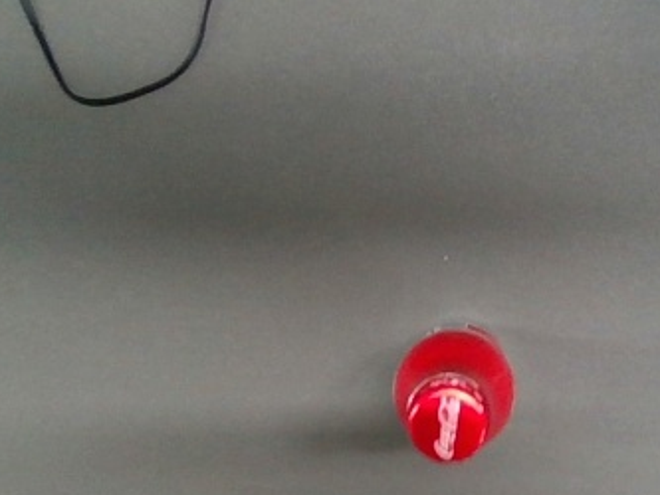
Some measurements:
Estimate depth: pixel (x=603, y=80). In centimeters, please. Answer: 41.9
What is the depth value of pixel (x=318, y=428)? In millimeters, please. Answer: 434
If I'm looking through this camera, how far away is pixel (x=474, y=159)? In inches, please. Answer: 16.8
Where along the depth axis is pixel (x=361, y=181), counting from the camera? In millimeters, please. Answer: 438
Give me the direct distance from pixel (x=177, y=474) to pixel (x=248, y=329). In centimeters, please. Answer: 9.4
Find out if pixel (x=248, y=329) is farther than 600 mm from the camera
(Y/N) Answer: N
